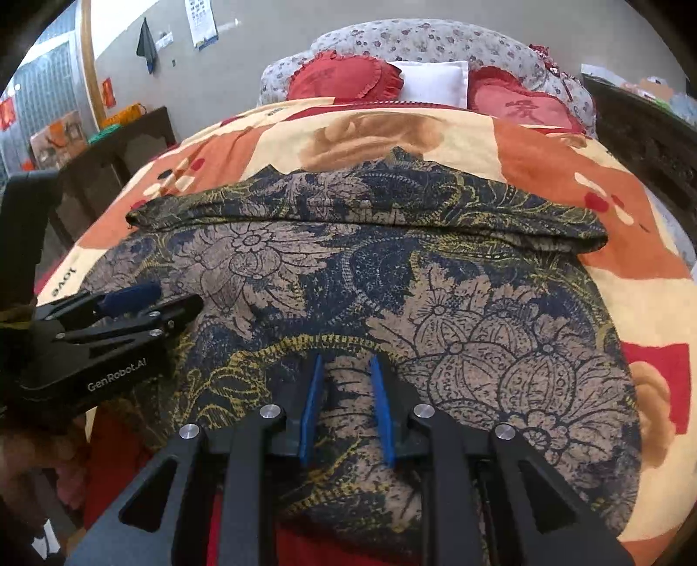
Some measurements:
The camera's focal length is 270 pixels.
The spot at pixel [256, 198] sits 21 cm from the camera.
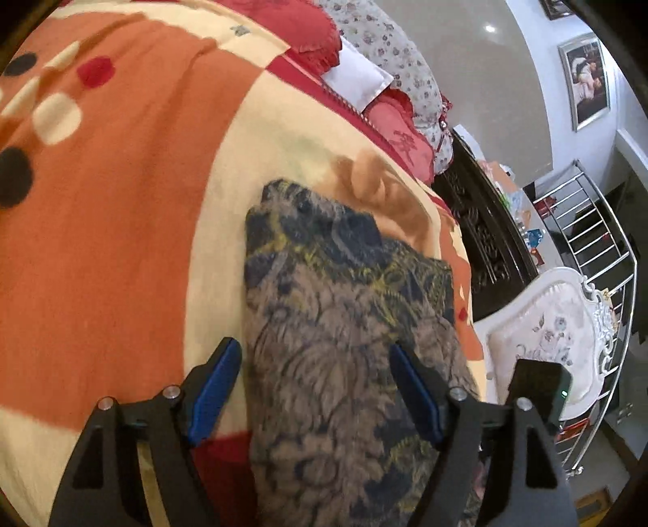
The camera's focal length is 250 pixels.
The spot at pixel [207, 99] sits 12 cm from the camera.
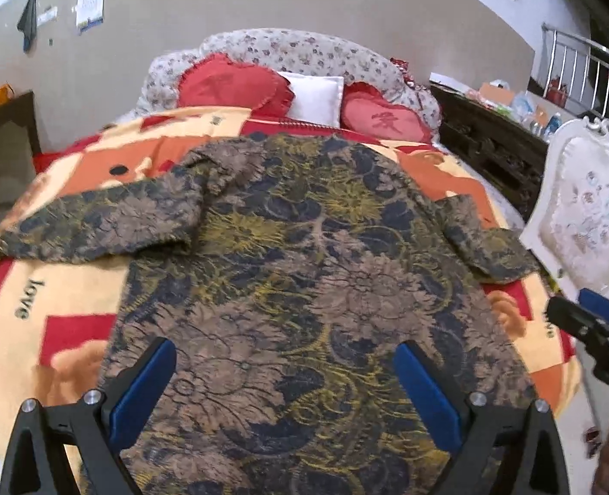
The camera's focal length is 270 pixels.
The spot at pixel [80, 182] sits 30 cm from the camera.
